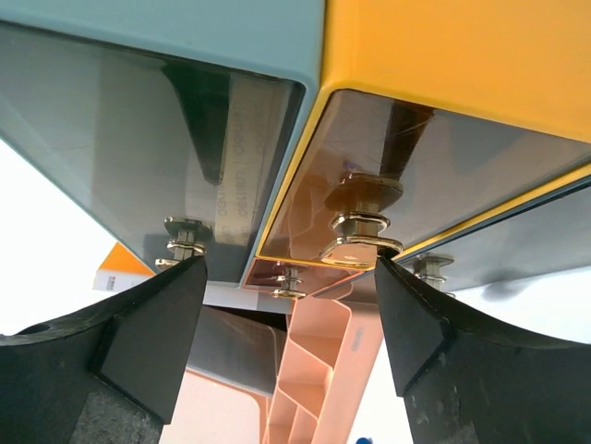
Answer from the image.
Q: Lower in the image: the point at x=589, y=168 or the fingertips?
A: The fingertips are lower in the image.
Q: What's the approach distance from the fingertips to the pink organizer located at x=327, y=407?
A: The pink organizer located at x=327, y=407: 2.2 centimeters.
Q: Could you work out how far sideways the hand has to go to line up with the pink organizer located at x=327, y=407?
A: 3.3 centimeters to the right, roughly.
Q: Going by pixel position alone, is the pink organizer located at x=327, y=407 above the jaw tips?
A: No.
